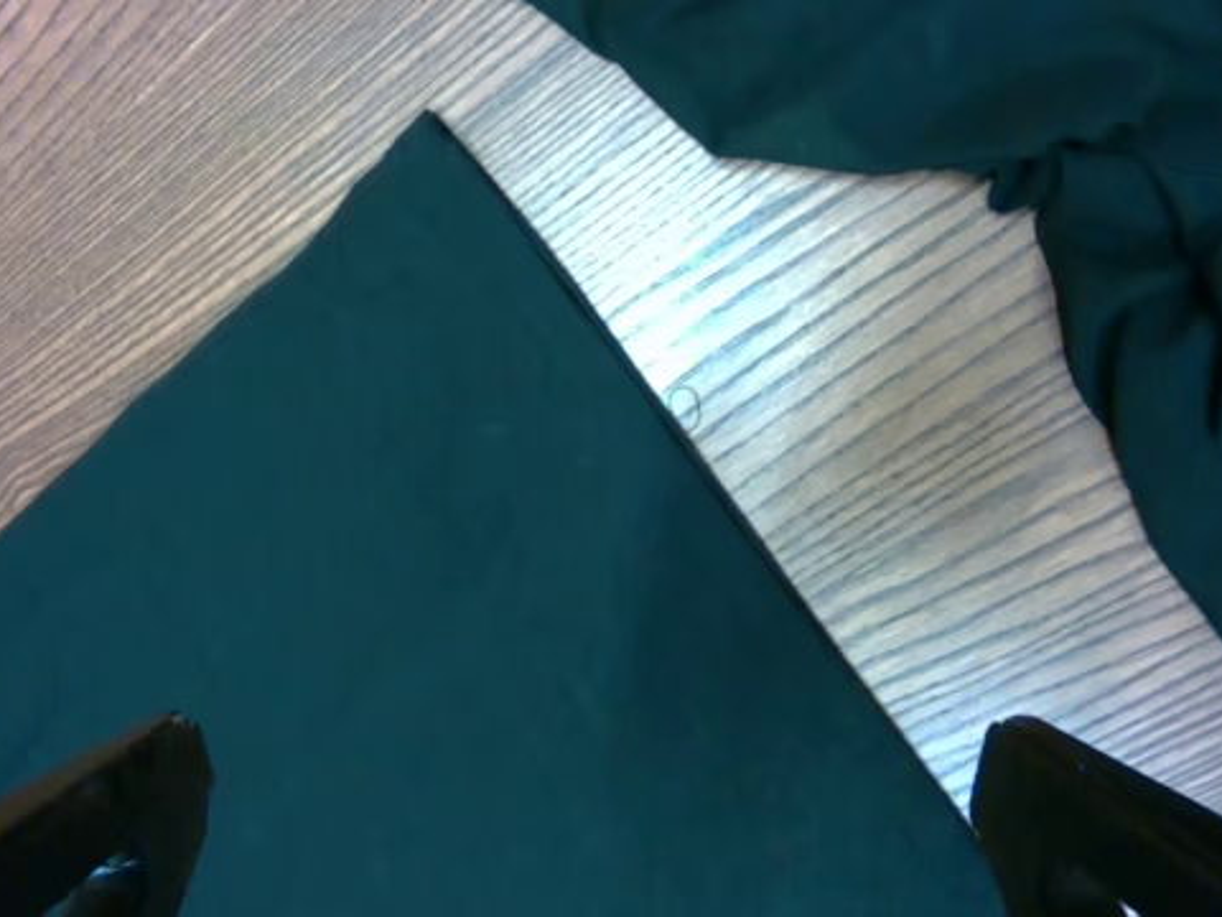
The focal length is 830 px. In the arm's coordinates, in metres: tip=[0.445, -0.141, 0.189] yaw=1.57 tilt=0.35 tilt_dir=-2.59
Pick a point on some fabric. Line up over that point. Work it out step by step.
Fabric: pixel (1190, 123)
Where the gripper would land: (700, 485)
Offset right in the picture ≈ 0.129 m
Offset up in the picture ≈ 0.107 m
Picture right, in the arm's axes = (cos(yaw), sin(yaw)) = (cos(1.57), sin(1.57)) = (0.001, 1.000)
Picture up, in the arm's axes = (-sin(yaw), cos(yaw)) = (-1.000, 0.001)
Move = offset right · picture right + offset up · picture up = 0.129 · (0.001, 1.000) + 0.107 · (-1.000, 0.001) = (-0.107, 0.129) m
Target = tip + move = (0.445, -0.141) + (-0.107, 0.129) = (0.338, -0.012) m
Length of the move = √((-0.107)² + 0.129²) = 0.168 m
Lined up already (within 0.02 m)? 0.168 ≥ 0.02, so no
